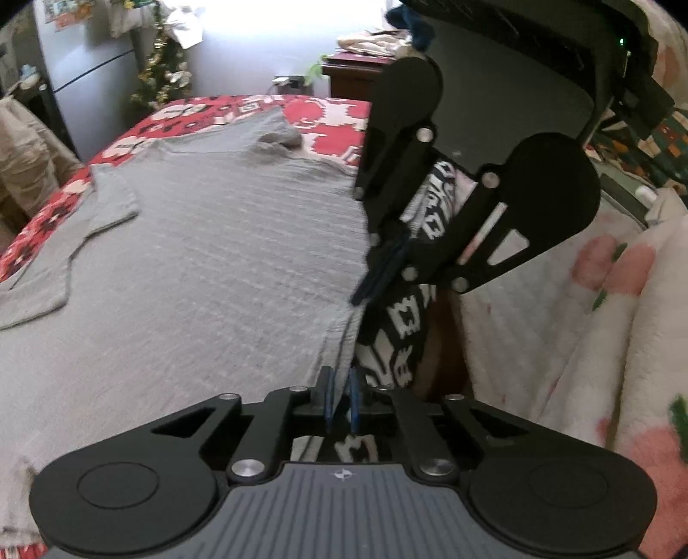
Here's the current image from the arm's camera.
- Who is nearer to the camera, the grey T-shirt at (206, 257) or the red patterned blanket at (331, 115)?
= grey T-shirt
- Distance of the spot at pixel (314, 417) from the lens? In cm, please. Number only.
= 9.6
- How far away does the spot at pixel (422, 360) sit from the point where this was shot? In cm, please. Number only.
= 23.3
- Give me the direct distance from the spot at pixel (99, 130) to the red patterned blanket at (331, 115). In cm, please. Number only.
= 151.9
- Need depth of the black-and-white patterned cloth at (399, 339) from the camera. In cm, please. Number only.
= 20.3
